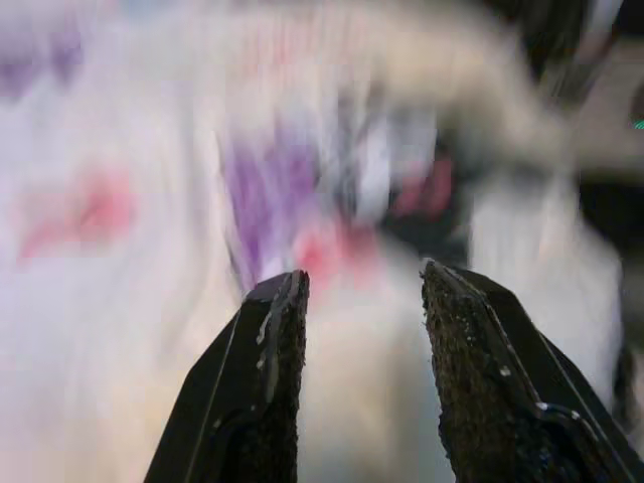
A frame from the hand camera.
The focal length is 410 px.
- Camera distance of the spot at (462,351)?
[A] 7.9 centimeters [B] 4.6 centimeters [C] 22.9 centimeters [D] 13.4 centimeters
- A
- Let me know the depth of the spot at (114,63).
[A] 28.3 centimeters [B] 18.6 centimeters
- A
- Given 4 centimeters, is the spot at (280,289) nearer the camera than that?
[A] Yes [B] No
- B
